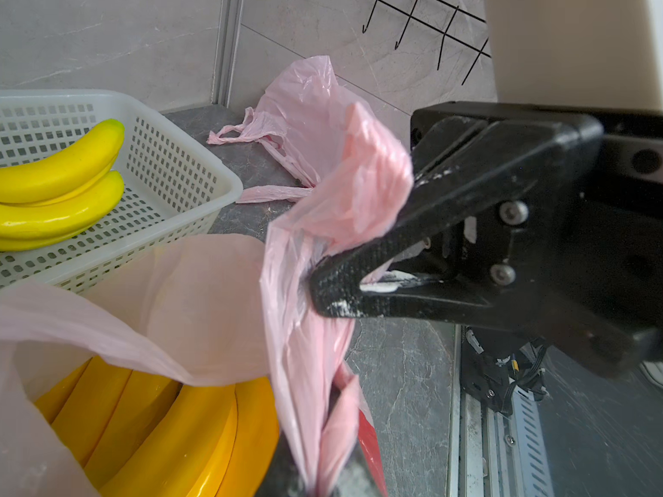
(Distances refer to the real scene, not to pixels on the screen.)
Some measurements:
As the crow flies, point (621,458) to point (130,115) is 83 cm.
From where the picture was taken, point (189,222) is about 29 cm away.
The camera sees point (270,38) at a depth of 68 cm.
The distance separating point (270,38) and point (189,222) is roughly 61 cm.
